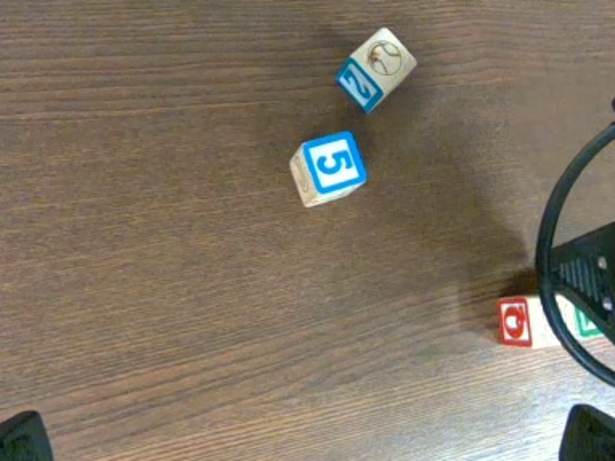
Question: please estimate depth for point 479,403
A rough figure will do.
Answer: 31 centimetres

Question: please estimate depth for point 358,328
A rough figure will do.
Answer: 30 centimetres

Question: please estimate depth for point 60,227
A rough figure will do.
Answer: 27 centimetres

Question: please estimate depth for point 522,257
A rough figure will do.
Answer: 34 centimetres

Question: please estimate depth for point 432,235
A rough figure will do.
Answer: 33 centimetres

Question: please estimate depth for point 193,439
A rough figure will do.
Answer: 27 centimetres

